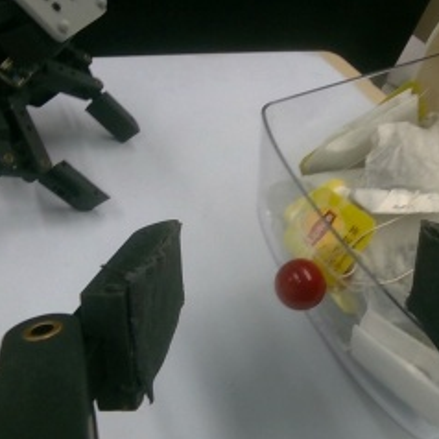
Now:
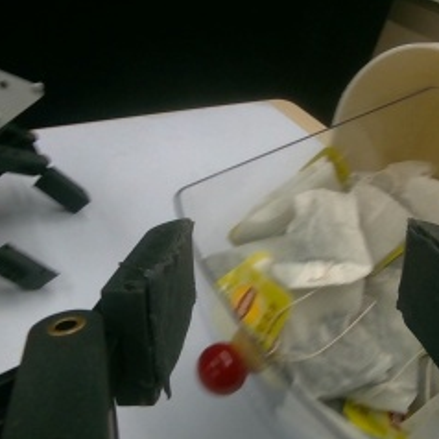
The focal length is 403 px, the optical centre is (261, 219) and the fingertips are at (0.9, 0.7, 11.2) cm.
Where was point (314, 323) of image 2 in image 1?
[391, 252]
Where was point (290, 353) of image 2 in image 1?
[366, 278]
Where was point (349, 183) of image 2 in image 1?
[426, 123]
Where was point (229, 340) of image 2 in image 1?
[309, 258]
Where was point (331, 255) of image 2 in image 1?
[417, 185]
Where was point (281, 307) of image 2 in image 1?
[363, 230]
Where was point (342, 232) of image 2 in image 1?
[426, 165]
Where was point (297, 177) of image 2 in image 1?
[378, 109]
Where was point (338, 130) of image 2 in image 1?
[424, 63]
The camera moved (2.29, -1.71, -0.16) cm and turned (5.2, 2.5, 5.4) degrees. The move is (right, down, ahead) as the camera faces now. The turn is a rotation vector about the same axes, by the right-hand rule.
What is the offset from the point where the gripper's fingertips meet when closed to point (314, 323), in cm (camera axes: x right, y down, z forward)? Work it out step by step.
Same point in image 1: (391, 252)
Lens distortion: small
Without the rotation = (391, 252) rotated by (-5.2, -2.5, -5.4) degrees = (377, 277)
Shift in x = 377 - 314 = 63 px
Pixels from centre = 377 - 261 = 116 px
Depth = (focal length * move right - pixels from centre * move ahead) / shift = (403 * 2.29 - 116 * (-0.16)) / 63 = (922.87 - (-18.56)) / 63 = 941.43 / 63 = 14.9 cm
Right of the camera = (x - centre x) * depth / focal length = (314 - 261) * 14.9 / 403 = 2.0 cm
Down from the camera = (y - centre y) * depth / focal length = (323 - 219) * 14.9 / 403 = 3.8 cm
Offset = (right, down, depth) - fingertips = (2.0, 3.8, 14.9) - (0.9, 0.7, 11.2) = (1.1, 3.1, 3.7) cm
Between the fingers? no
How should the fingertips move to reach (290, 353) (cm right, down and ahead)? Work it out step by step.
Same point in image 1: (366, 278)
Lens distortion: small
Without the rotation = (366, 278) rotated by (-5.2, -2.5, -5.4) degrees = (356, 306)
Shift in x = 356 - 290 = 66 px
Pixels from centre = 356 - 261 = 95 px
Depth = (focal length * move right - pixels from centre * move ahead) / shift = (403 * 2.29 - 95 * (-0.16)) / 66 = (922.87 - (-15.2)) / 66 = 938.07 / 66 = 14.2 cm
Right of the camera = (x - centre x) * depth / focal length = (290 - 261) * 14.2 / 403 = 1.0 cm
Down from the camera = (y - centre y) * depth / focal length = (353 - 219) * 14.2 / 403 = 4.7 cm
Offset = (right, down, depth) - fingertips = (1.0, 4.7, 14.2) - (0.9, 0.7, 11.2) = (0.1, 4.0, 3.0) cm
Between the fingers? no
